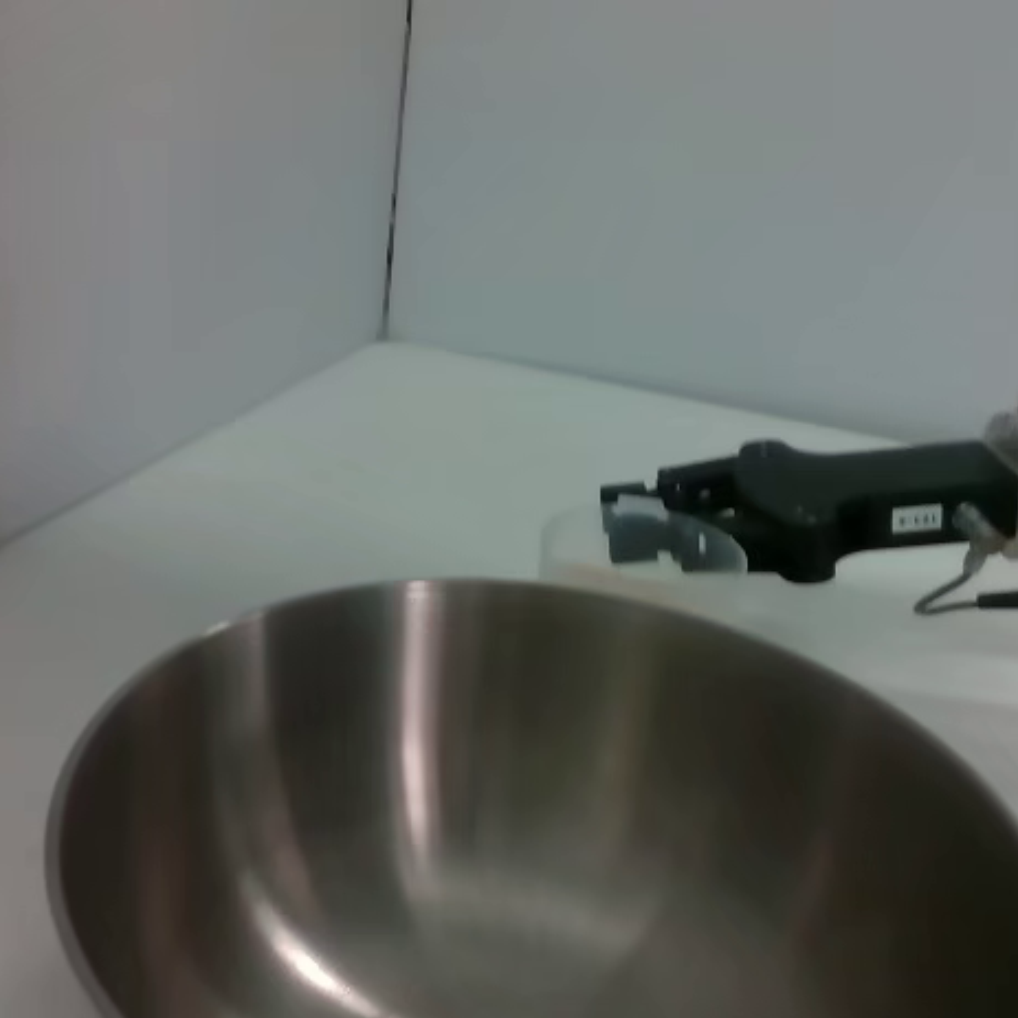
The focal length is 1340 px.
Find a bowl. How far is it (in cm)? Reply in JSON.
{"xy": [394, 819], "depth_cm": 40.2}
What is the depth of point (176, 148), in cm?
63.8
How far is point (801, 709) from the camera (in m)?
0.377
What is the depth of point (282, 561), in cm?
60.1
